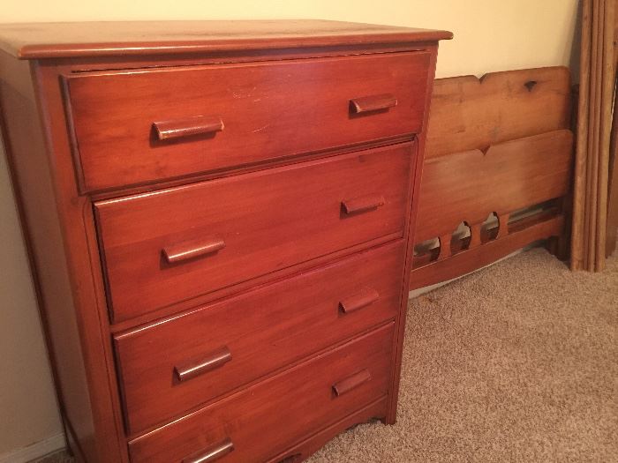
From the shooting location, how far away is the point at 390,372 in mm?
1416

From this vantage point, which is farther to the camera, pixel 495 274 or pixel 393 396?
pixel 495 274

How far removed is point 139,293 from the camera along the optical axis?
870 mm

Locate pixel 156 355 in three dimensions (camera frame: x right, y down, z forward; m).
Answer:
(-0.27, 0.22, 0.94)

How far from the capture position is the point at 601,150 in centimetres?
218

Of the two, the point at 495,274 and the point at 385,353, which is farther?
the point at 495,274

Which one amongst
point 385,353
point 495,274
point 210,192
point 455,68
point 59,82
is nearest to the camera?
point 59,82

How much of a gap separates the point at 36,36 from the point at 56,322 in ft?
1.94

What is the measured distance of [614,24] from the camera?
2.06 m

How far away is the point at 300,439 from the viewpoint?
129 cm

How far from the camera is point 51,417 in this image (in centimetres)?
139

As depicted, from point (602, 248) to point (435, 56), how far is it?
1.65 m

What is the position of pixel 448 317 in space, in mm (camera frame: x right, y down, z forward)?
(518, 321, 1979)

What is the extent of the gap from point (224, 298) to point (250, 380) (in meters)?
0.22

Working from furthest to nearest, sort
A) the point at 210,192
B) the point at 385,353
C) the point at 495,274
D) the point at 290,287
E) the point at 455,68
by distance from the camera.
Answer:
the point at 495,274
the point at 455,68
the point at 385,353
the point at 290,287
the point at 210,192

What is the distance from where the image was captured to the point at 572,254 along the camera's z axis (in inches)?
91.4

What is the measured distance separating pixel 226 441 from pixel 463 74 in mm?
1442

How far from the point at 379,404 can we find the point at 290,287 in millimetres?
564

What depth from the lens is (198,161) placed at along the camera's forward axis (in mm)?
840

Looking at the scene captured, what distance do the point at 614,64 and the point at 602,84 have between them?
124 mm

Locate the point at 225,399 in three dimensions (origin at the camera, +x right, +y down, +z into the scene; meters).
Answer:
(-0.17, 0.34, 1.08)

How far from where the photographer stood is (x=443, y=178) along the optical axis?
1.83m

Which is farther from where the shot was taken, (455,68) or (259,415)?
(455,68)
